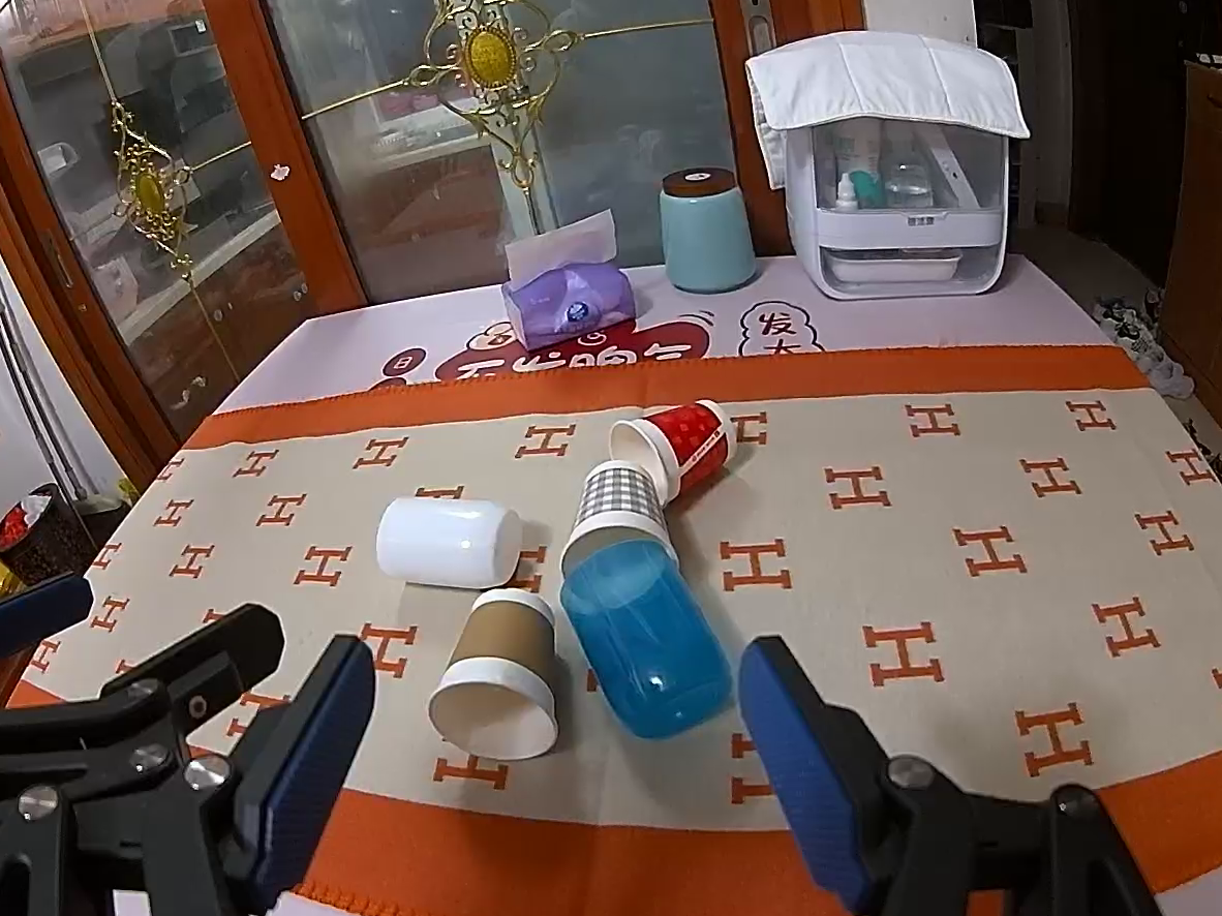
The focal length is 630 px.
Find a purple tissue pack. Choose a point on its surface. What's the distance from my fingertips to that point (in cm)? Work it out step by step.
Where the fingertips would meet: pixel (561, 651), depth ~ 12.9 cm
Purple tissue pack: pixel (574, 299), depth ~ 69.0 cm
Ahead = object depth - fingertip depth = 69.0 - 12.9 = 56.1 cm
Right of the fingertips ~ 1.9 cm
Down from the fingertips ~ -23.6 cm
Straight-line distance = sqrt(ahead**2 + right**2 + down**2) = sqrt(56.1**2 + 1.9**2 + (-23.6)**2) = 60.9 cm
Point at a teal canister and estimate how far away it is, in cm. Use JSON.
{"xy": [706, 224], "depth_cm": 67.5}
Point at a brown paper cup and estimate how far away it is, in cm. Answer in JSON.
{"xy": [493, 701], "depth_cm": 31.8}
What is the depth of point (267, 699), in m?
0.411
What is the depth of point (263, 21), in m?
0.664
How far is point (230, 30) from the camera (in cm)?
66.3
